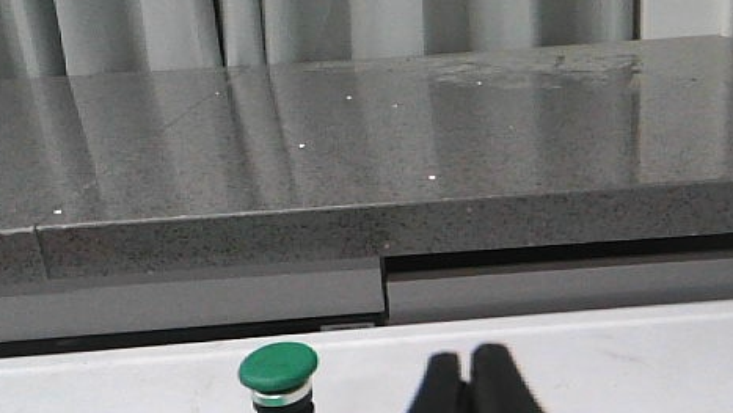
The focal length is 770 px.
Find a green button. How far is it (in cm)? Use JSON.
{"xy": [283, 366], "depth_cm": 37.9}
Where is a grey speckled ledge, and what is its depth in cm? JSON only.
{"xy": [98, 175], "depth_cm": 63.1}
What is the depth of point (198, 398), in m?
0.493
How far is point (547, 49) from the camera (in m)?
1.099
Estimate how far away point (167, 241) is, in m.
0.527
